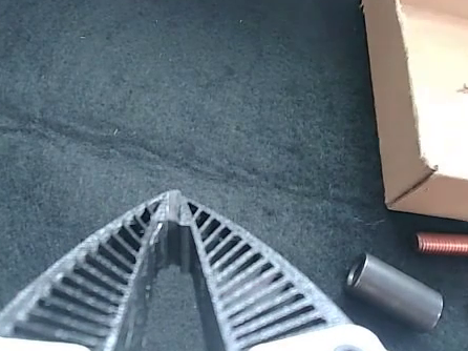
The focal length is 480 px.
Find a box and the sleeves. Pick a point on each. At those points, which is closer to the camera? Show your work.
Box: at (464, 96), depth ≈ 25.2 cm
Sleeves: at (395, 290), depth ≈ 16.6 cm
Comparison: 16.6 < 25.2
Closer to the camera: sleeves
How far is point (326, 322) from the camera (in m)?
0.085
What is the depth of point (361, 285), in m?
0.167
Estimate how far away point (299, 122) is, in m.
0.215
